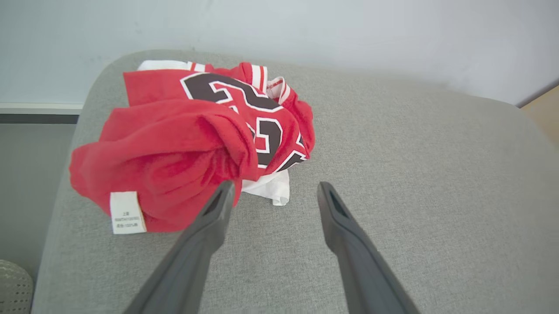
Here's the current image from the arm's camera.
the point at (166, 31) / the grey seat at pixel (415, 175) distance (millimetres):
463
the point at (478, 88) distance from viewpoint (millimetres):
518
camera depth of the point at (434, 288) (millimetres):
201
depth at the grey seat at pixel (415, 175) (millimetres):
260
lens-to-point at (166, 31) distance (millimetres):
375
